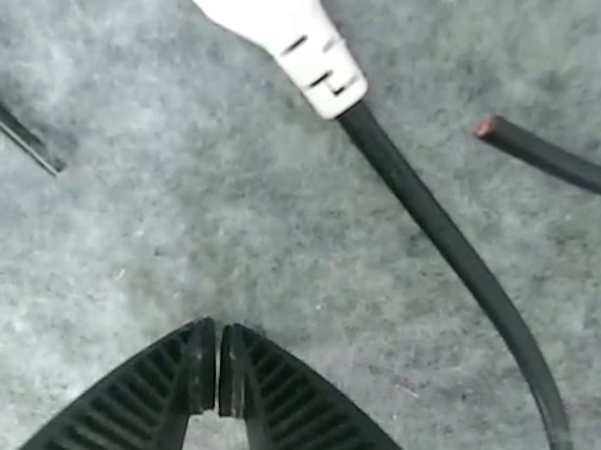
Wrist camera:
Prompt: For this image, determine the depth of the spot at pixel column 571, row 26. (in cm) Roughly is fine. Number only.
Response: 10

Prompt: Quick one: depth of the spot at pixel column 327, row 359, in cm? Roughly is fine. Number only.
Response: 12

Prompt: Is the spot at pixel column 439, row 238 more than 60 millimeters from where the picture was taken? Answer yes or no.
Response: Yes.

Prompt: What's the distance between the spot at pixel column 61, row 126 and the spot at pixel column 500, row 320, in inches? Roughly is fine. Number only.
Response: 4

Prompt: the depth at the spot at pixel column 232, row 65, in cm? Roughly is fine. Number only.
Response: 10

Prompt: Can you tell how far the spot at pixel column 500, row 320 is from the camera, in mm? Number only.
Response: 122

